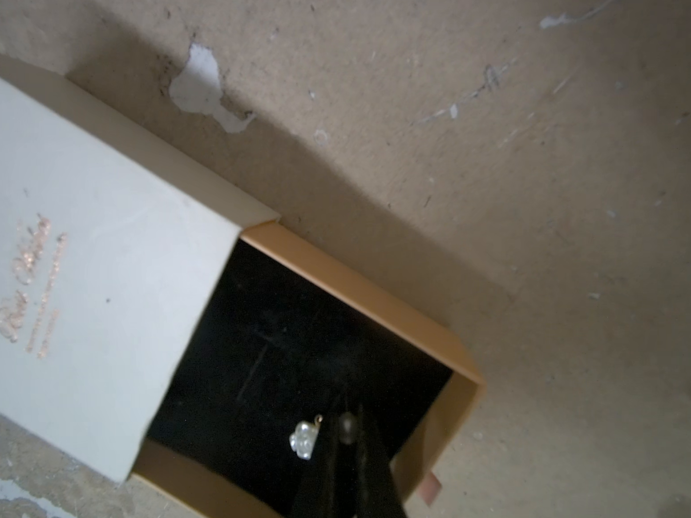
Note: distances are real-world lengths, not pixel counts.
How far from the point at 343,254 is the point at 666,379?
12.7cm

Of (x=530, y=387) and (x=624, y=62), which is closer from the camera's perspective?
(x=624, y=62)

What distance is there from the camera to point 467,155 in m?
0.102

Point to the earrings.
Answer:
(304, 440)

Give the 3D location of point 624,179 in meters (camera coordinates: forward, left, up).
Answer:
(0.099, -0.092, 0.024)

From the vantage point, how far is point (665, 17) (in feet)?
0.295

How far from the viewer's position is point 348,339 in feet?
0.311

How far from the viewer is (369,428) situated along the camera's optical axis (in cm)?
8.5

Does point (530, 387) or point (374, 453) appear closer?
point (374, 453)

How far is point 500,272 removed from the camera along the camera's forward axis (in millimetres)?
109

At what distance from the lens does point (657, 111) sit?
0.095m

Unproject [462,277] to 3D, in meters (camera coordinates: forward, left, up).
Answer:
(0.110, -0.043, -0.006)

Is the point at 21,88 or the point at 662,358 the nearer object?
the point at 21,88

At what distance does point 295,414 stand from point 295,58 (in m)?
0.112

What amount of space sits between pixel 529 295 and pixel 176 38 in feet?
0.488

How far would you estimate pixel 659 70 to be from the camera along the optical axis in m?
0.093

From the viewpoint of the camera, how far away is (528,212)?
104 mm

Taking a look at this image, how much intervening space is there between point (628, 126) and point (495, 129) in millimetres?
41
